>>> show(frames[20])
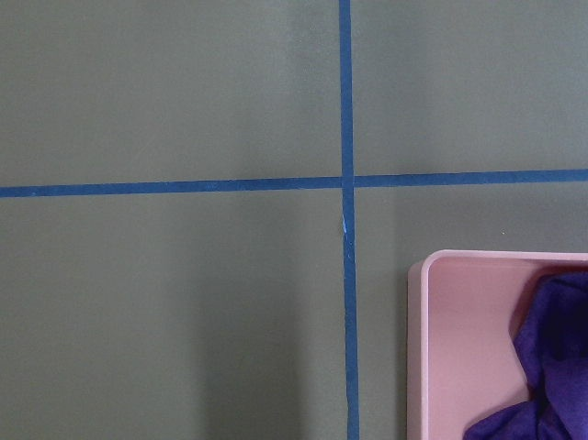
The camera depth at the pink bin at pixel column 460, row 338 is 13.8 inches.
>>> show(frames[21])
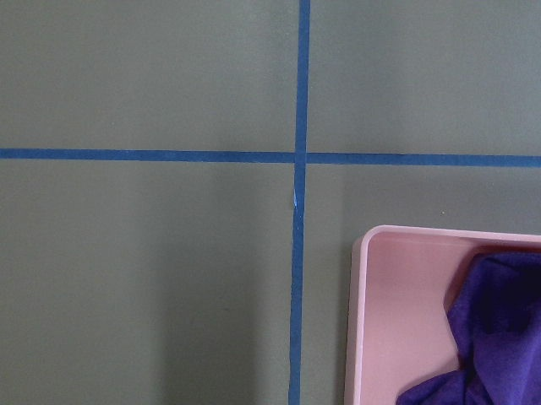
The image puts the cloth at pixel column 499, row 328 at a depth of 12.6 inches.
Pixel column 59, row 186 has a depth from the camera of 14.6 inches.
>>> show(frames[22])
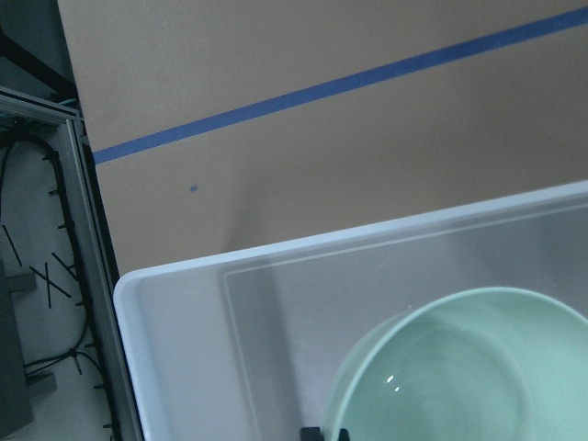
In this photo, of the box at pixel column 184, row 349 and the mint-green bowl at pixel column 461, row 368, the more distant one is the box.
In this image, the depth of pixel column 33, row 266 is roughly 48.8 inches.
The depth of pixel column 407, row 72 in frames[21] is 14.0 inches.
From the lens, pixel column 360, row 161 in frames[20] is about 14.6 inches away.
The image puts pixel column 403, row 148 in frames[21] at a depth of 13.9 inches.
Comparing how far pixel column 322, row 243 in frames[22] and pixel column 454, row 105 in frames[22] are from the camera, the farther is pixel column 454, row 105 in frames[22].
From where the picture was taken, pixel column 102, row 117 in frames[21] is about 14.7 inches away.
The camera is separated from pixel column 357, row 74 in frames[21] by 14.2 inches.
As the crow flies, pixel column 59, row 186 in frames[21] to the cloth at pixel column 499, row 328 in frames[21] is 16.1 inches.
